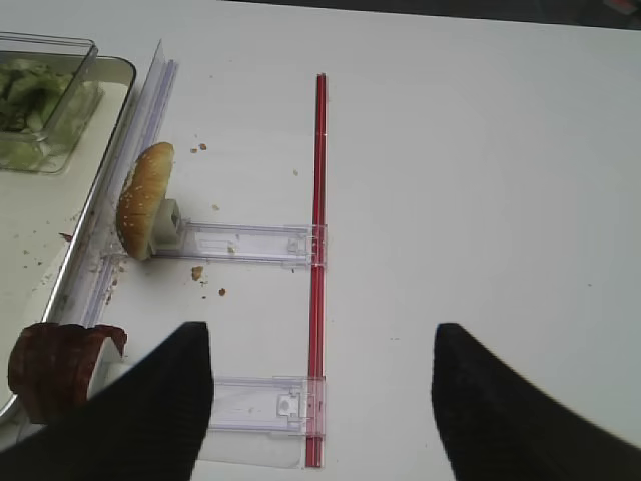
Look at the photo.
The planar move that aligns the end effector with the patties at (55, 366) is 6 inches left and 4 inches down.
Looking through the camera, the patties at (55, 366) is about 11 inches away.
